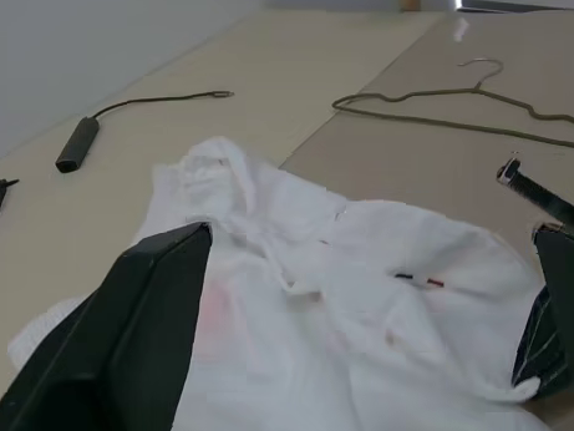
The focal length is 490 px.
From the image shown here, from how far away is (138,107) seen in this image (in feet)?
2.308

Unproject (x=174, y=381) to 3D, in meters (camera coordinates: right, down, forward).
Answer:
(-0.019, 0.028, 0.084)

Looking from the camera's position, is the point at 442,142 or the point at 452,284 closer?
the point at 452,284

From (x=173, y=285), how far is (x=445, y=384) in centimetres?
21.3

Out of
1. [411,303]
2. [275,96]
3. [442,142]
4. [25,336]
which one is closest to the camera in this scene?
[411,303]

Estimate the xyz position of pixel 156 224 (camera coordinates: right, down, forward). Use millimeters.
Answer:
(-117, 9, 448)

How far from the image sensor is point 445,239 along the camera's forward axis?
0.323 m

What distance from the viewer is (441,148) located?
17.81 inches

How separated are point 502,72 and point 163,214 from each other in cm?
41.1

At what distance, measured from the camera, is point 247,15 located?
3.085ft

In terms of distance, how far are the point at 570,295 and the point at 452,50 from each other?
2.040 ft

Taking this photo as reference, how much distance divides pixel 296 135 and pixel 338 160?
0.262ft

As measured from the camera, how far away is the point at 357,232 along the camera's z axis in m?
0.357

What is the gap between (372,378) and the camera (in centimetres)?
26.6

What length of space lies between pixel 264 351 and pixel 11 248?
0.317 m

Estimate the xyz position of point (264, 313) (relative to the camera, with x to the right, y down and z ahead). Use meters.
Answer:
(-0.015, 0.064, 0.319)

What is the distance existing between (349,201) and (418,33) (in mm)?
442

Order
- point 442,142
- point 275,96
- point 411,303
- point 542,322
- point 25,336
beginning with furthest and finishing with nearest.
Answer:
point 275,96, point 442,142, point 25,336, point 411,303, point 542,322

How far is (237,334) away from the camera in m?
0.311

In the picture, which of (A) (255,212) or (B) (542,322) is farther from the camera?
(A) (255,212)

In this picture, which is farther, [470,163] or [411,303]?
[470,163]

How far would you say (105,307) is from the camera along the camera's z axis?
7.1cm

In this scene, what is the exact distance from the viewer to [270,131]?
1.833ft
